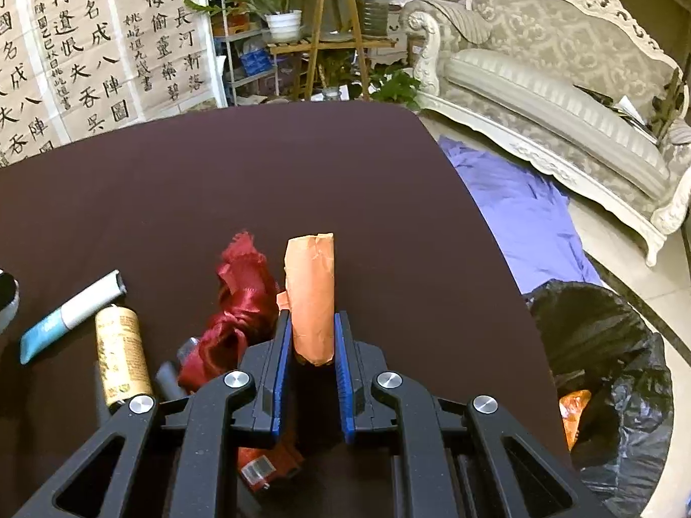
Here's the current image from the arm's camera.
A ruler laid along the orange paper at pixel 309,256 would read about 4.8 cm.
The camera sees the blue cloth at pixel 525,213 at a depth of 106.8 cm.
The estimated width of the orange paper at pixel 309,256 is 2.2 cm.
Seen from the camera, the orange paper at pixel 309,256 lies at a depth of 12.0 cm.
